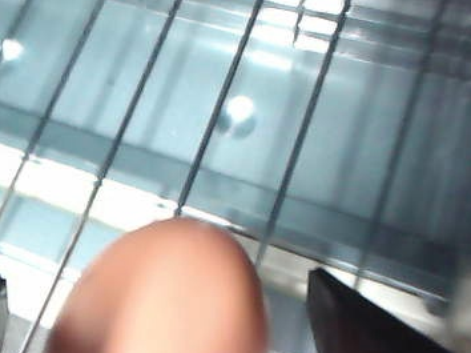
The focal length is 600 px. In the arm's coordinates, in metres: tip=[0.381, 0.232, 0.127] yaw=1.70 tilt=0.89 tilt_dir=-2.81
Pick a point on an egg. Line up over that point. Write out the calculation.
Egg: pixel (158, 349)
Where the gripper would land: (161, 290)
Gap right in the picture ≈ 0.002 m
Gap up in the picture ≈ -0.013 m
Picture right, in the arm's axes = (cos(yaw), sin(yaw)) = (cos(1.70), sin(1.70)) = (-0.129, 0.992)
Picture up, in the arm's axes = (-sin(yaw), cos(yaw)) = (-0.992, -0.129)
Move = gap right × picture right + gap up × picture up = 0.002 × (-0.129, 0.992) + (-0.013) × (-0.992, -0.129) = (0.013, 0.004) m
Goal = tip + move = (0.381, 0.232) + (0.013, 0.004) = (0.394, 0.236) m
Length of the move = √(0.013² + 0.004²) = 0.014 m
Lined up to begin with (within 0.02 m)? 0.014 < 0.02, so yes
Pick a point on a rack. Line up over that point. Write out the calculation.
Rack: pixel (121, 95)
Where the gripper would land: (161, 290)
Gap right in the picture ≈ -0.033 m
Gap up in the picture ≈ 0.097 m
Picture right, in the arm's axes = (cos(yaw), sin(yaw)) = (cos(1.70), sin(1.70)) = (-0.129, 0.992)
Picture up, in the arm's axes = (-sin(yaw), cos(yaw)) = (-0.992, -0.129)
Move = gap right × picture right + gap up × picture up = -0.033 × (-0.129, 0.992) + 0.097 × (-0.992, -0.129) = (-0.092, -0.045) m
Goal = tip + move = (0.381, 0.232) + (-0.092, -0.045) = (0.289, 0.187) m
Length of the move = √((-0.092)² + (-0.045)²) = 0.102 m
Lined up to begin with (within 0.02 m)? 0.102 ≥ 0.02, so no
